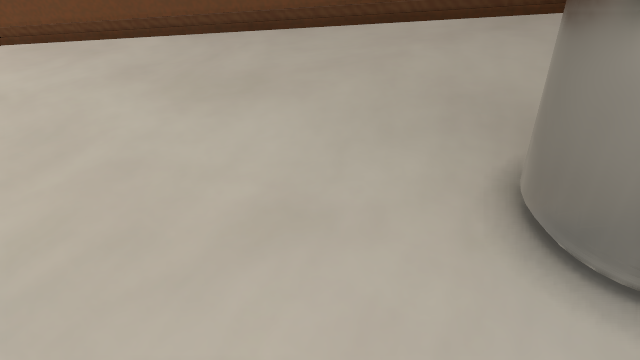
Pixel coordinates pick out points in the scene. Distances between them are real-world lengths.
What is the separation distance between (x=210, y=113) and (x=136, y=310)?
378mm

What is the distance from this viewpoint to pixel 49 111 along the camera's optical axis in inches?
26.96

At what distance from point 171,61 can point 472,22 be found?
0.733 metres

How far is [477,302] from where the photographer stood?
0.286 metres

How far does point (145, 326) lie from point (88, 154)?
341mm

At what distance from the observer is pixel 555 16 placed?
0.936m

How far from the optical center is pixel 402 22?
101.2 centimetres

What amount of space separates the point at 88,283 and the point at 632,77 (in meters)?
0.425

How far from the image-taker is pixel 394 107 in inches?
22.85

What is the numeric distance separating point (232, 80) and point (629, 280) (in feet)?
2.180

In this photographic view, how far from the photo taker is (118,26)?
3.763 ft

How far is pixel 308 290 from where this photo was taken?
0.308 metres

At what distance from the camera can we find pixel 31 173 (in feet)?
1.652

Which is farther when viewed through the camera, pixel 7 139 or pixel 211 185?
pixel 7 139

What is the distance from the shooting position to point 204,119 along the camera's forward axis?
0.601m

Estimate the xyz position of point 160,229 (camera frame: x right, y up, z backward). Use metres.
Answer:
(-0.161, -0.050, -0.387)

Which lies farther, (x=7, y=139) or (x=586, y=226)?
(x=7, y=139)

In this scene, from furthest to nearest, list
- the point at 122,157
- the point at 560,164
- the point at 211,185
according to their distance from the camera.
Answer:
the point at 122,157 → the point at 211,185 → the point at 560,164

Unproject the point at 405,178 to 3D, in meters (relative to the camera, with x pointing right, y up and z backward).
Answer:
(0.095, 0.002, -0.425)

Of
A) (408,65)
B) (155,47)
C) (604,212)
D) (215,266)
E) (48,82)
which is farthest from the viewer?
(155,47)

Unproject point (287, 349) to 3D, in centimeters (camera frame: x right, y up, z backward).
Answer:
(-2.3, -11.8, -26.7)

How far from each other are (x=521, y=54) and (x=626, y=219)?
0.575 m

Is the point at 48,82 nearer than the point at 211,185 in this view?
No
